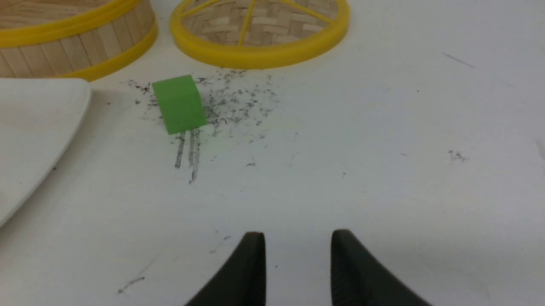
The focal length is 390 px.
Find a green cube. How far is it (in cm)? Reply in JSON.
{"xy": [178, 103], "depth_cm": 32.4}
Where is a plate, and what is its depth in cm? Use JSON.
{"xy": [38, 127], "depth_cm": 34.5}
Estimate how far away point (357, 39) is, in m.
0.451
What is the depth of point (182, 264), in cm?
24.5
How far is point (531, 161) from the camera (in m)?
0.295
